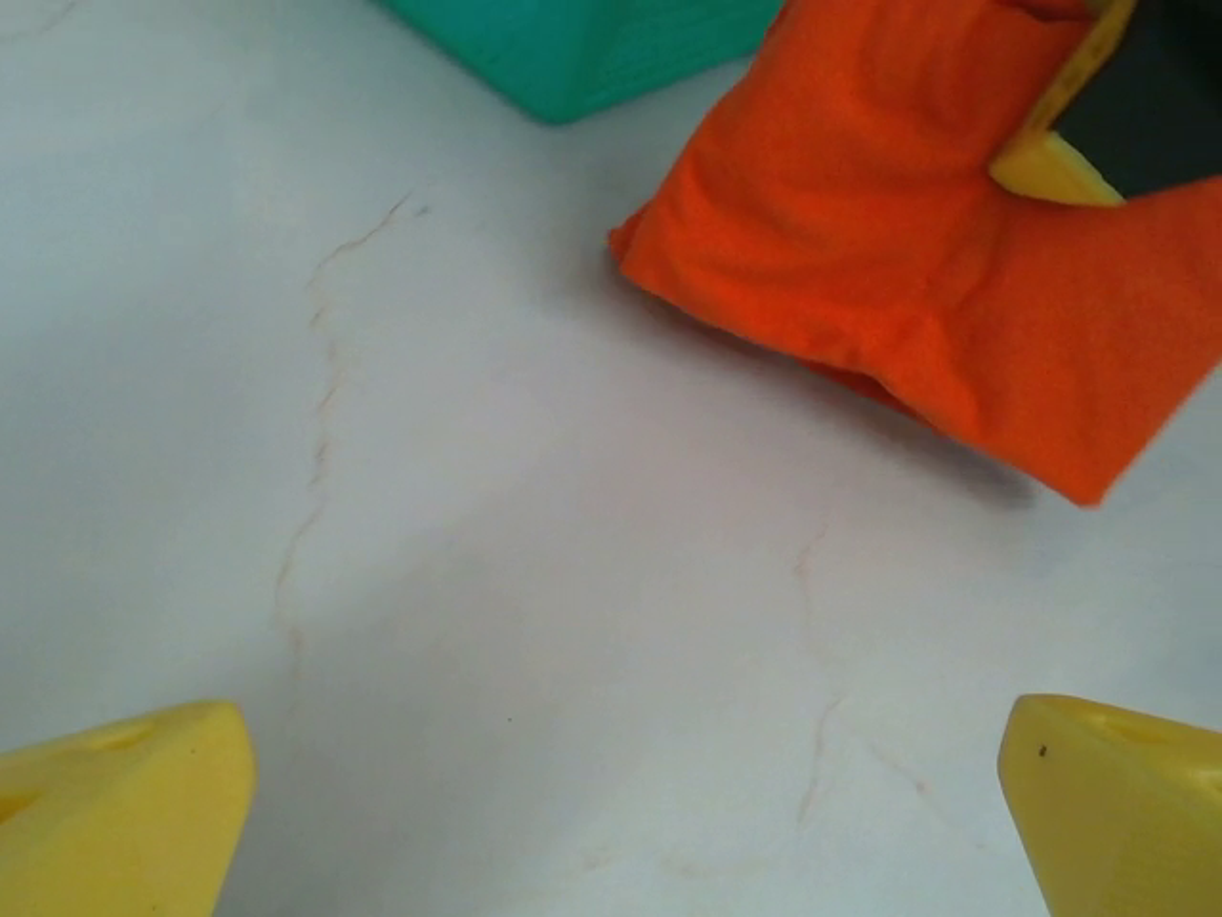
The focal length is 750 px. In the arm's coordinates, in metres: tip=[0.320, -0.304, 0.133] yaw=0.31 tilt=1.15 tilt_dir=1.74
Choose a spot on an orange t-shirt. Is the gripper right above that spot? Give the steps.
Orange t-shirt: pixel (898, 251)
Where the gripper would land: (485, 891)
Offset right in the picture ~ 0.111 m
Offset up in the picture ~ 0.186 m
Picture right, in the arm's axes = (cos(yaw), sin(yaw)) = (cos(0.31), sin(0.31)) = (0.952, 0.305)
Picture up, in the arm's axes = (-sin(yaw), cos(yaw)) = (-0.305, 0.952)
Move = offset right * picture right + offset up * picture up = 0.111 * (0.952, 0.305) + 0.186 * (-0.305, 0.952) = (0.049, 0.211) m
Target = tip + move = (0.320, -0.304) + (0.049, 0.211) = (0.369, -0.093) m
Length of the move = sqrt(0.049**2 + 0.211**2) = 0.217 m
Lined up (within 0.02 m)? 0.217 >= 0.02, so no
